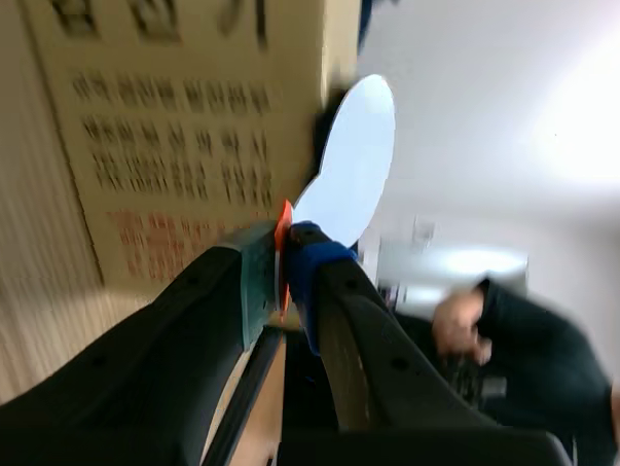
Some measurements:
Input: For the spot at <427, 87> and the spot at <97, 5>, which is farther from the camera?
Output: the spot at <427, 87>
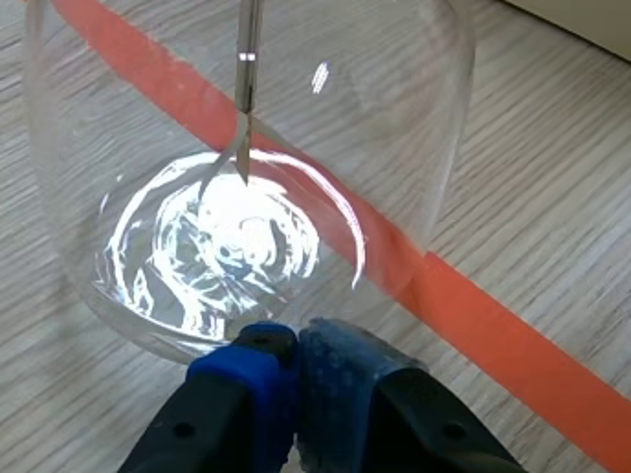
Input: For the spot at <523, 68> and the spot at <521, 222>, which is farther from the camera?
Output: the spot at <523, 68>
